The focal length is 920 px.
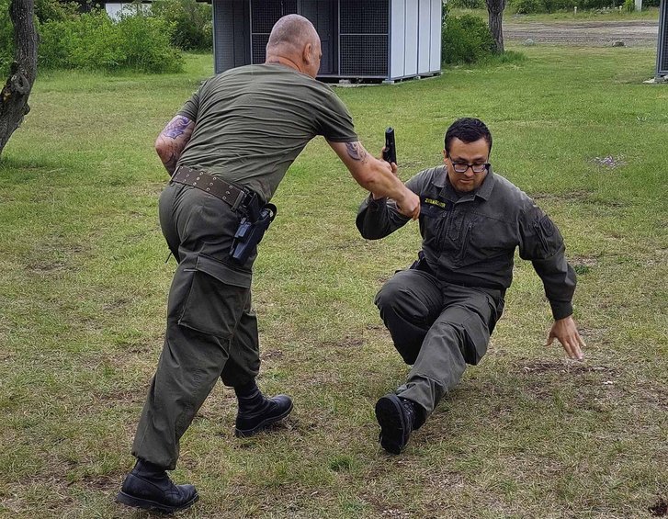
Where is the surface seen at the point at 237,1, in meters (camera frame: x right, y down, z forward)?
(-2.47, -6.60, 23.39)

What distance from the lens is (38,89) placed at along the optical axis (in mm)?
20453

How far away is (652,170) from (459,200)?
249 inches

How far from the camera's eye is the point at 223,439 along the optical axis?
156 inches

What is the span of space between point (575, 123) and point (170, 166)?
10.9m

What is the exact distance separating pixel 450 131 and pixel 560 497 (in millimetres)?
1661

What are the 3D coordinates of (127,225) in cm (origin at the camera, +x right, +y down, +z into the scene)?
(-183, -30, 809)

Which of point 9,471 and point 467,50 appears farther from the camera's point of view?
point 467,50

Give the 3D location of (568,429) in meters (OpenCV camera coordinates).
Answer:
(1.01, 0.73, 3.95)

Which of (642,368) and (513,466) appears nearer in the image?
(513,466)

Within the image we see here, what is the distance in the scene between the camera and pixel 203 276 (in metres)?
3.28

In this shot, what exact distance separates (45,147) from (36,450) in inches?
369

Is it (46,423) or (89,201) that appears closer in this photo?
(46,423)

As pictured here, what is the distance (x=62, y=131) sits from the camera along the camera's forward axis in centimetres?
1407

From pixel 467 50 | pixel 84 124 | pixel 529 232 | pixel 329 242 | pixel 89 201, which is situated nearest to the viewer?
pixel 529 232

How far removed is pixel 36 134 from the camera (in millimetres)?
13797

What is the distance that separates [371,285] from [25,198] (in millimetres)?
4565

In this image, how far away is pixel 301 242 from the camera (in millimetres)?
7422

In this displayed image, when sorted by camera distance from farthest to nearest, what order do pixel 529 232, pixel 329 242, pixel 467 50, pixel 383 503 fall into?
pixel 467 50 → pixel 329 242 → pixel 529 232 → pixel 383 503

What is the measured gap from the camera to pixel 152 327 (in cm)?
545

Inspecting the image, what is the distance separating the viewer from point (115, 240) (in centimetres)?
758

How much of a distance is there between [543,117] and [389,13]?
758 cm

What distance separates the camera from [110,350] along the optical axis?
5.07m
